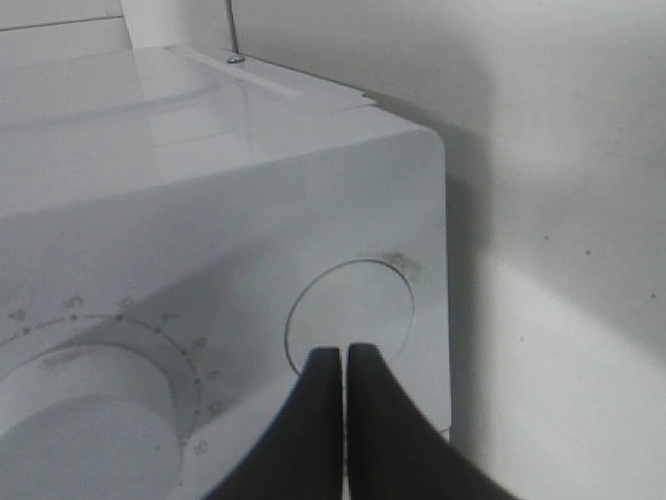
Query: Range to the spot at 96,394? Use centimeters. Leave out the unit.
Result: 10.5
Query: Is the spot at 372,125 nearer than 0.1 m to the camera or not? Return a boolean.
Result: false
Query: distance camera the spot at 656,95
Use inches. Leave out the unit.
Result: 3.9
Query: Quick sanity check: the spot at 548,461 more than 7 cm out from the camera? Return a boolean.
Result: true
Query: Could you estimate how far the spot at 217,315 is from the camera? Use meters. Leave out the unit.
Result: 0.125
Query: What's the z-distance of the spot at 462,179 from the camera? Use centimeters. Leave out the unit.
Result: 16.0
